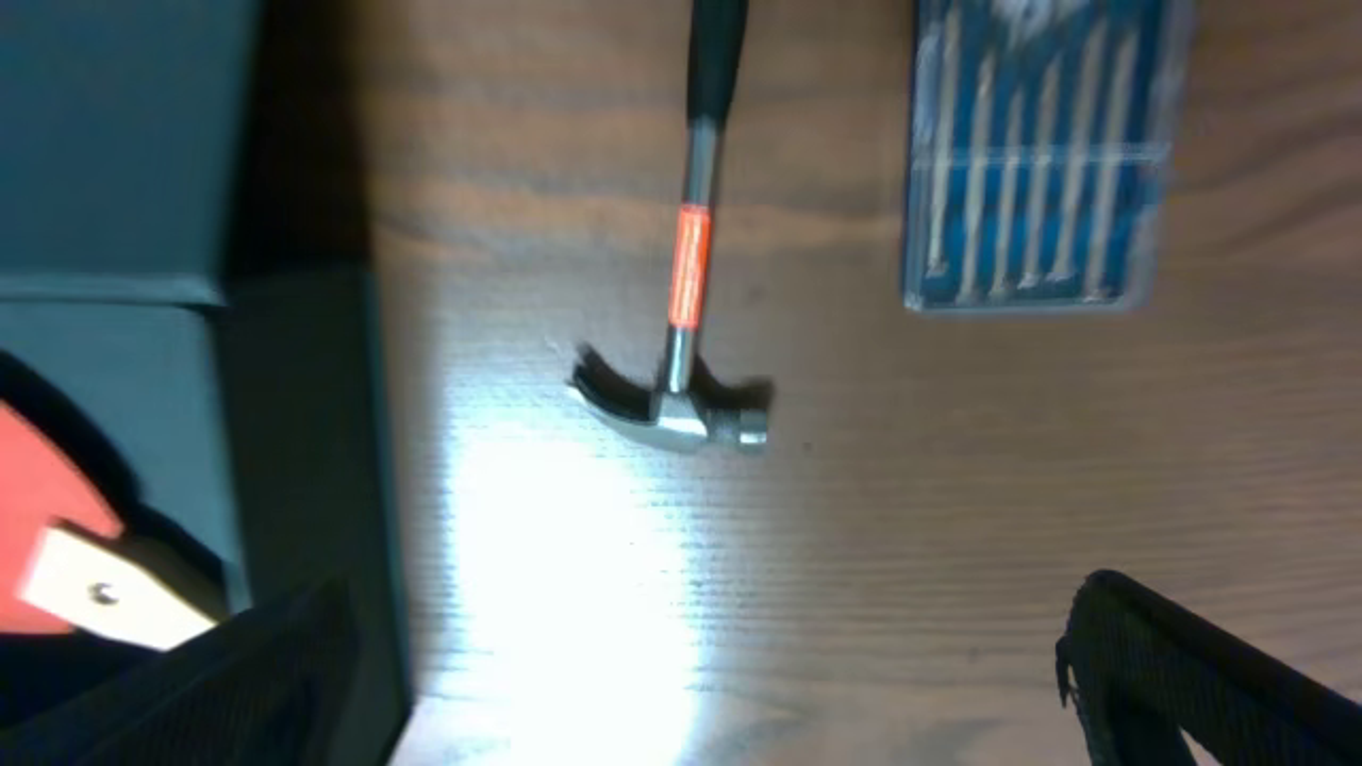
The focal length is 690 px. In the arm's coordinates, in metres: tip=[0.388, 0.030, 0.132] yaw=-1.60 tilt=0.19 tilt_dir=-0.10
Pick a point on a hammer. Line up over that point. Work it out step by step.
Hammer: at (677, 415)
Going straight down, the gripper lands at: (671, 390)
Gap right in the picture ~ 0.002 m
Gap up in the picture ~ -0.008 m
Picture right, in the arm's axes = (cos(yaw), sin(yaw)) = (cos(-1.60), sin(-1.60)) = (-0.029, -1.000)
Picture up, in the arm's axes = (-sin(yaw), cos(yaw)) = (1.000, -0.029)
Move = gap right * picture right + gap up * picture up = 0.002 * (-0.029, -1.000) + (-0.008) * (1.000, -0.029) = (-0.008, -0.002) m
Target = tip + move = (0.388, 0.030) + (-0.008, -0.002) = (0.380, 0.028) m
Distance to move = sqrt((-0.008)**2 + (-0.002)**2) = 0.008 m
Lined up to begin with (within 0.02 m)? 0.008 < 0.02, so yes
